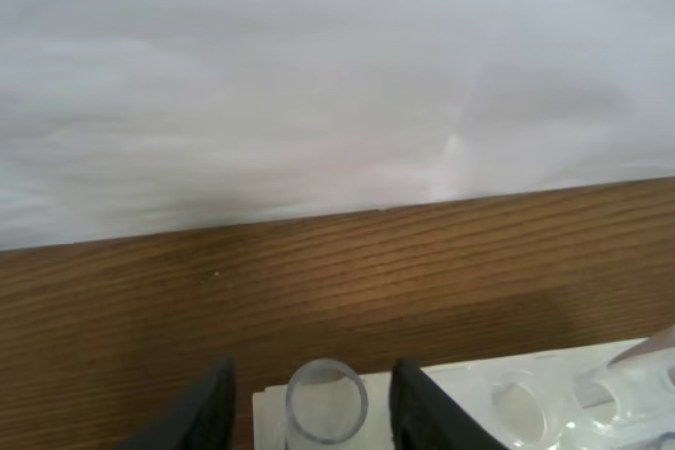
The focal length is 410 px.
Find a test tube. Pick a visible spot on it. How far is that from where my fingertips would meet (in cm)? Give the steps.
Where the fingertips would meet: pixel (310, 382), depth ≈ 9.7 cm
Test tube: pixel (664, 376), depth ≈ 12.2 cm
Forward = object depth - fingertip depth = 12.2 - 9.7 = 2.5 cm
Right of the fingertips ≈ 10.6 cm
Down from the fingertips ≈ 0.8 cm
Straight-line distance = √(forward² + right² + down²) = √(2.5² + 10.6² + 0.8²) = 10.9 cm
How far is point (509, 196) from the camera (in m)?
0.301
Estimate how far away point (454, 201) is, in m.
0.298
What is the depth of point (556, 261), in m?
0.265
